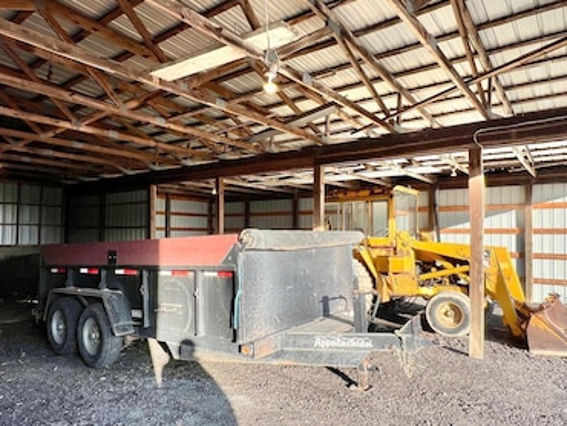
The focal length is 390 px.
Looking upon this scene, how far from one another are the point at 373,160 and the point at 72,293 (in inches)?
228

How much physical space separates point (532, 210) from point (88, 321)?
1146 centimetres

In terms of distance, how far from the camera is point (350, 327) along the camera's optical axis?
4496mm

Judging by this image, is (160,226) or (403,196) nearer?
(403,196)

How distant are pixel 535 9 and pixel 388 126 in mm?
2902

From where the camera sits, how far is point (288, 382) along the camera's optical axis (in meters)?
4.74

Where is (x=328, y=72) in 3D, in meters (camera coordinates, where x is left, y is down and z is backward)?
(-0.68, -2.07, -5.92)

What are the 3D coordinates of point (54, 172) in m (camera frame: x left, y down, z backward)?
(8.00, -1.38, -13.80)

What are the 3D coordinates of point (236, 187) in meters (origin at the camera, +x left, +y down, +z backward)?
(1.68, -0.87, -14.19)

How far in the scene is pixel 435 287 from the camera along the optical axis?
7.67 meters

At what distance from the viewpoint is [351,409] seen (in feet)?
13.0

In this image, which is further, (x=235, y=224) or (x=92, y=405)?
(x=235, y=224)

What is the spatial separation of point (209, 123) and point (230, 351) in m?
5.03

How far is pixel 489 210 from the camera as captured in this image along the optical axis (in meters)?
11.8

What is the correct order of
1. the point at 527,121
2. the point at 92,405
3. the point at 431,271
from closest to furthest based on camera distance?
1. the point at 92,405
2. the point at 527,121
3. the point at 431,271

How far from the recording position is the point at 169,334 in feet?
14.4

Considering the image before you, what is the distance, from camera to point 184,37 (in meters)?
4.95

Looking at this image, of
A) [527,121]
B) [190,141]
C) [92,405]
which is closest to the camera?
[92,405]

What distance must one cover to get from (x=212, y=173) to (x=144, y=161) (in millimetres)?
1957

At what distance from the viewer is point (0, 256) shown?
13548 mm

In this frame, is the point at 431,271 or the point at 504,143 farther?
the point at 431,271

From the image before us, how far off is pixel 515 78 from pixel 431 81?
46.8 inches

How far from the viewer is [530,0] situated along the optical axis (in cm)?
409
